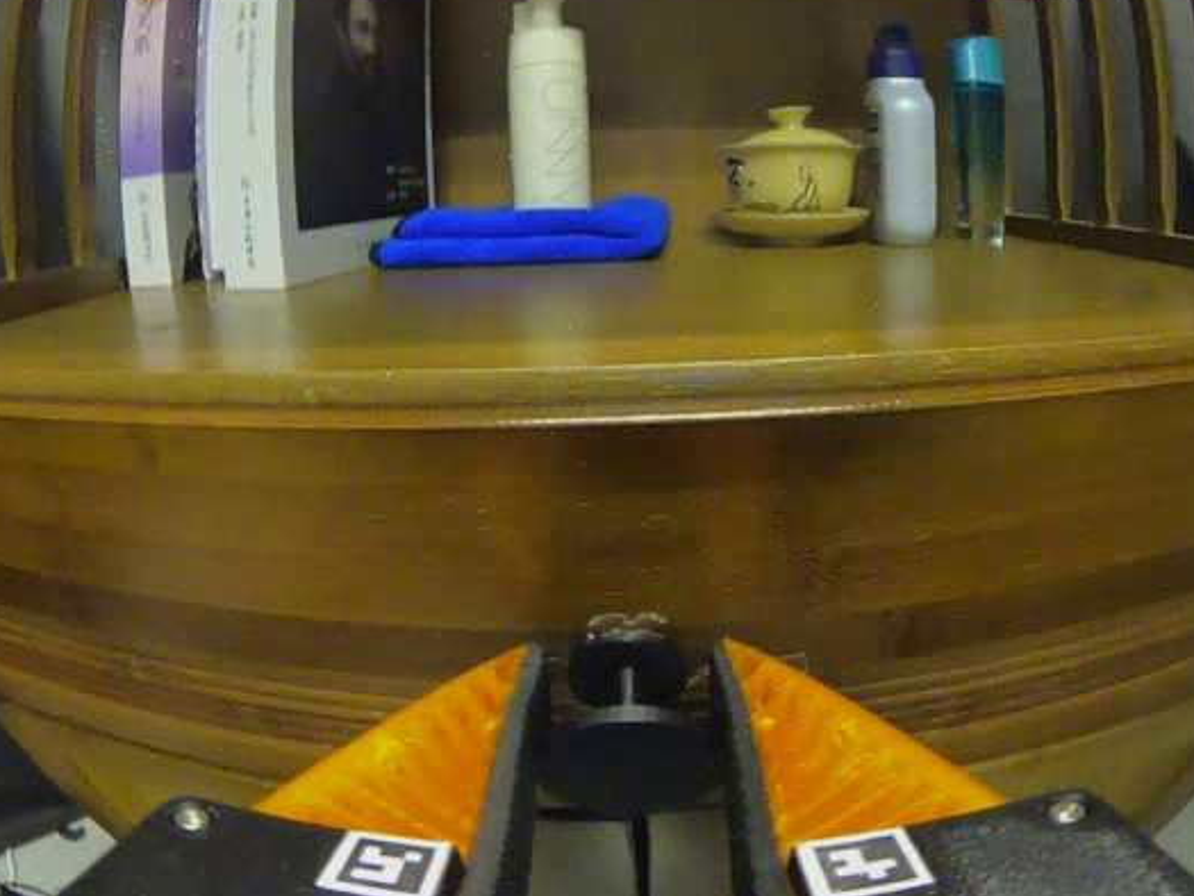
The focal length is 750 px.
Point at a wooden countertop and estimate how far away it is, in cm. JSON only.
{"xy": [924, 335], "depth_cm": 16.8}
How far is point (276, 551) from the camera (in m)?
0.152
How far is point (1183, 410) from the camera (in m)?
0.147
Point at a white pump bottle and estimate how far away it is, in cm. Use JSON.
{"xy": [549, 96], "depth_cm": 37.1}
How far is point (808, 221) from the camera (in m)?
0.367
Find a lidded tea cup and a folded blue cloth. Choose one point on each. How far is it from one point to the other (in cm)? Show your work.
Lidded tea cup: at (794, 171), depth ≈ 36.4 cm
Folded blue cloth: at (524, 230), depth ≈ 34.9 cm
Offset across the image ≈ 14.0 cm
Depth offset = 36.4 − 34.9 = 1.5 cm
Straight-line distance = √(offset across the image² + depth offset²) = √(14.0² + 1.5²) = 14.1 cm
